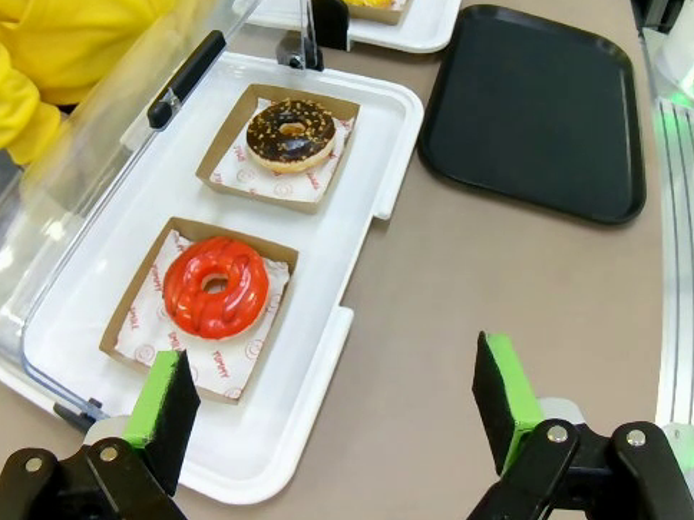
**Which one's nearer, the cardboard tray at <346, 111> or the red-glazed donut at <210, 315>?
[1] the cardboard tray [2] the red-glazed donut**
2

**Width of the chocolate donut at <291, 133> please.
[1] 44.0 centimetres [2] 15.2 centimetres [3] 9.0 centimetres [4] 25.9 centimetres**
3

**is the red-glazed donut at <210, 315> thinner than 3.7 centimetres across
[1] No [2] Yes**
1

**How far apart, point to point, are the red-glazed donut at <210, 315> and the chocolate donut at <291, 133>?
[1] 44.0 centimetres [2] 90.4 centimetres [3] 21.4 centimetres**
3

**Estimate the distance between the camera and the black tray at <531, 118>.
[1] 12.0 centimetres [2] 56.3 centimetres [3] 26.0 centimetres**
2

